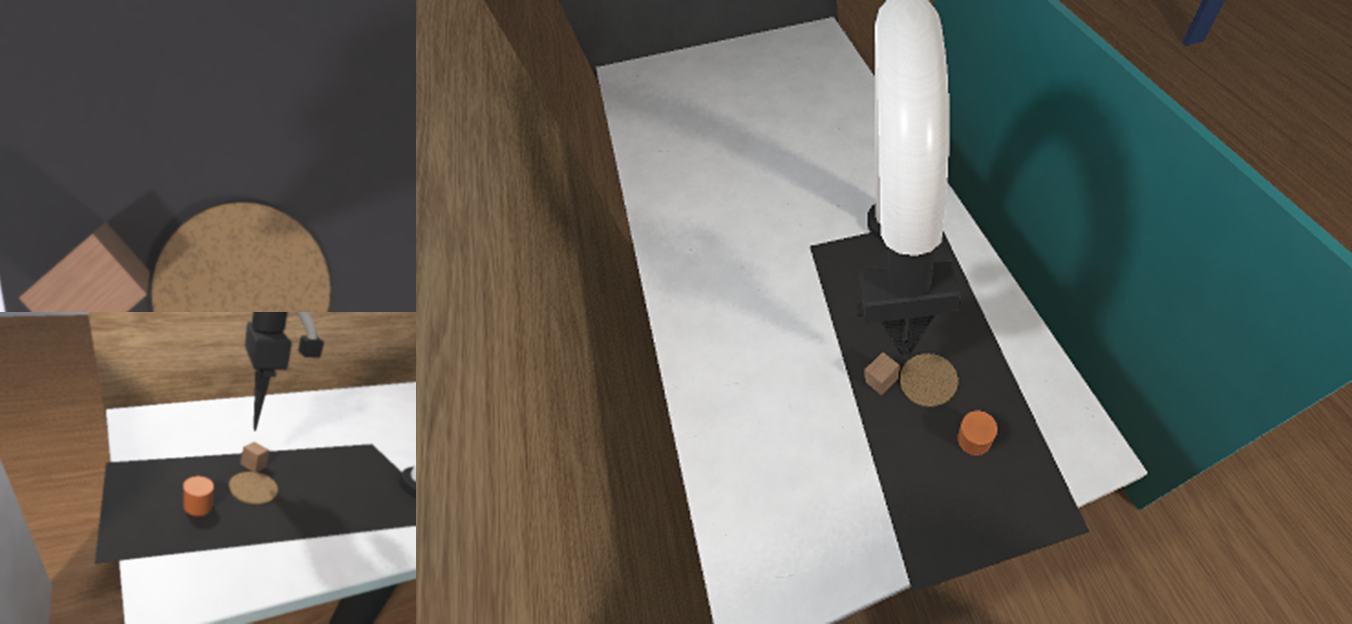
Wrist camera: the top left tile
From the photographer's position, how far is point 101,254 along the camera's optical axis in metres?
0.180

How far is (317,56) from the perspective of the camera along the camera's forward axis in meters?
0.232

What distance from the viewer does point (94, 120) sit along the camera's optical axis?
22.1 cm

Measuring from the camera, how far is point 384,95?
0.770 feet

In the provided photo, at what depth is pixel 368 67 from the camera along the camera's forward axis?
0.234 m

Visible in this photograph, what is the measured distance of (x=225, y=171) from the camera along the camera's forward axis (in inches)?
8.91

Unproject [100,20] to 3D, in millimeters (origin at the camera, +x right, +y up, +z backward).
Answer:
(-51, 65, -222)

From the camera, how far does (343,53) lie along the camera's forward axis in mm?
233

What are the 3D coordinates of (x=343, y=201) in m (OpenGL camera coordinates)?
(0.066, -0.022, -0.231)

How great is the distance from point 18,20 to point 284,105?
133 millimetres

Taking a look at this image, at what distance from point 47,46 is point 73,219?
8.3 centimetres

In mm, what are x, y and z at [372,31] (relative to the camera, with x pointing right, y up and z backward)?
(80, 61, -235)

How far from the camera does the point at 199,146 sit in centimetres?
22.5

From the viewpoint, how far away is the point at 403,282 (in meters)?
0.233
